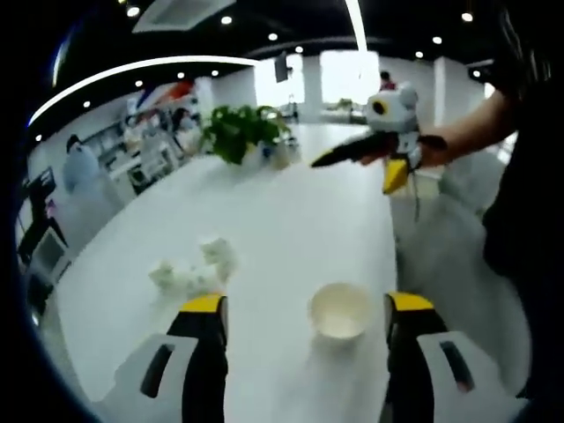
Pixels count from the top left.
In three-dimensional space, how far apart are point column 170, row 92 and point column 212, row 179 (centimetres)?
549.5 cm
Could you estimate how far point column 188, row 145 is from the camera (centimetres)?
147.2 cm
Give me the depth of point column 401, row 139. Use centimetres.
22.4 cm
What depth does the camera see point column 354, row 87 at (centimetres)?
401.8 cm
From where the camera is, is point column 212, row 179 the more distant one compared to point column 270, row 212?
yes
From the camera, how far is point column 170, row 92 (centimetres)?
346.1 cm
